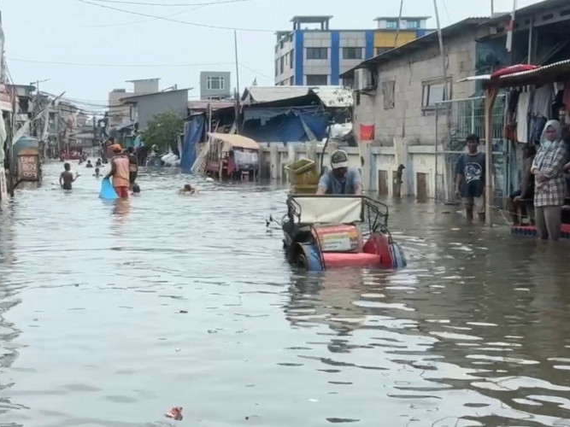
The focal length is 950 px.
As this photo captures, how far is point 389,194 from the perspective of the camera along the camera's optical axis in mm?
26900

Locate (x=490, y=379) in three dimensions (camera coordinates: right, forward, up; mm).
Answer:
(1338, 6149, -1080)

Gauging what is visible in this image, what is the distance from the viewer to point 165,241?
1505 cm

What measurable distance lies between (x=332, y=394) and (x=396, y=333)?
1.92m

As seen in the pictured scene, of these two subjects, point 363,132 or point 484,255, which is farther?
point 363,132

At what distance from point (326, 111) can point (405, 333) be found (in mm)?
35592

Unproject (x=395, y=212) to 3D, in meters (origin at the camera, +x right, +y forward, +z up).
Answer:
(2.43, 20.82, 0.03)

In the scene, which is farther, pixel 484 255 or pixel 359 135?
pixel 359 135

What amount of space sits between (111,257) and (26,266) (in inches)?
50.3

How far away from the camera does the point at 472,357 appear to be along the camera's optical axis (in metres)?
6.77

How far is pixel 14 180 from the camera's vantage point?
3210cm

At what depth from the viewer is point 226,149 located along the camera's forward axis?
43.6 m

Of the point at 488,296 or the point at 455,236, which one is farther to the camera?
the point at 455,236

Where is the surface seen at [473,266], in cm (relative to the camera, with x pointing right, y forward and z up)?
(235, 1184, -66)

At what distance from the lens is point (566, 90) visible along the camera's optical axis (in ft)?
48.2

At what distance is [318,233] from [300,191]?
8.43 meters

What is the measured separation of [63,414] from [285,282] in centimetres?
519

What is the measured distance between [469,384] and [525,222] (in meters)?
10.2

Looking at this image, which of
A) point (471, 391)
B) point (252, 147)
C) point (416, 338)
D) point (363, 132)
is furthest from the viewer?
point (252, 147)

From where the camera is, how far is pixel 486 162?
16.2 metres

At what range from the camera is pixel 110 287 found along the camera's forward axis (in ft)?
33.4

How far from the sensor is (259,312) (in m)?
8.56

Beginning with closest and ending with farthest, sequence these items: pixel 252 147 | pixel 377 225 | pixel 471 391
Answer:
pixel 471 391 → pixel 377 225 → pixel 252 147
